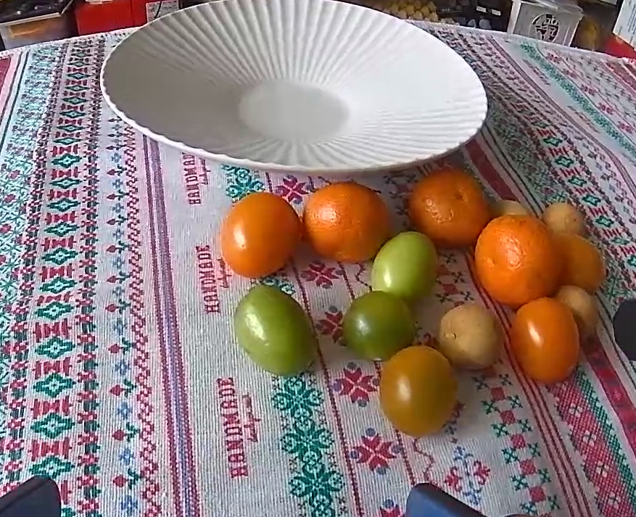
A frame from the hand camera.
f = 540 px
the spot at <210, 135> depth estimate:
26.1 centimetres
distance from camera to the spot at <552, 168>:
32.9 centimetres
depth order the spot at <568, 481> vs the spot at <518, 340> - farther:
the spot at <518, 340>
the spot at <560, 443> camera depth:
19.5 centimetres
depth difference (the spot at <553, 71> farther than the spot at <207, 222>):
19.4 centimetres
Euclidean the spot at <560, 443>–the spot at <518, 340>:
4.5 centimetres
